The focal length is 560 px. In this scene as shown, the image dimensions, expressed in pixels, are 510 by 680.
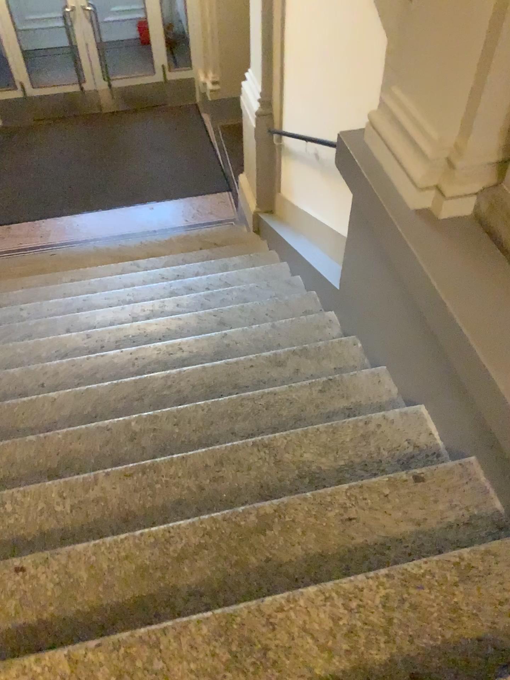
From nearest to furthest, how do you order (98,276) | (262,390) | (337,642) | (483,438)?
(337,642) → (483,438) → (262,390) → (98,276)

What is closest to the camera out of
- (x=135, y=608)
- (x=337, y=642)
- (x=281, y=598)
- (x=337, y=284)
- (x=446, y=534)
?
(x=337, y=642)

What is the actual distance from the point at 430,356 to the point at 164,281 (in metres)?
2.55

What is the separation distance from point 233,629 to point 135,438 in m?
1.05

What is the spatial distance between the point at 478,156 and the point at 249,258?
280cm

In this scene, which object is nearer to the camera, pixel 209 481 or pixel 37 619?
pixel 37 619

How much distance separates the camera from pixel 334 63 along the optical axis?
3.01 m

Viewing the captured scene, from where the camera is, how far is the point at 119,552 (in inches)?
66.7

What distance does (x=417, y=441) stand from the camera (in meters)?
2.12

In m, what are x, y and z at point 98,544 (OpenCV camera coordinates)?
(-0.48, 0.65, 1.73)

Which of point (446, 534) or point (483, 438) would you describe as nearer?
point (446, 534)

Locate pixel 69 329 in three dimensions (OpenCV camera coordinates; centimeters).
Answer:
(-115, -2, 350)

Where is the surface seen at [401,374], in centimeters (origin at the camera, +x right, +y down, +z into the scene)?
(63, 18, 240)

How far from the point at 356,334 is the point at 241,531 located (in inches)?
57.2

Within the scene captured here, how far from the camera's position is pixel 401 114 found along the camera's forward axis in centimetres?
213

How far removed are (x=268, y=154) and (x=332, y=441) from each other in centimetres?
304

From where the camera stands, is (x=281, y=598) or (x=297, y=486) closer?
(x=281, y=598)

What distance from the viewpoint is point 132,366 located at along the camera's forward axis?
292 cm

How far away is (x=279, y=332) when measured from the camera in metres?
3.13

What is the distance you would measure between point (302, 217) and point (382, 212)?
183 centimetres

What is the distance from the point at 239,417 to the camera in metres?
2.40

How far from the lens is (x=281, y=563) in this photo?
1.69 meters

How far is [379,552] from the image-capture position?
66.8 inches
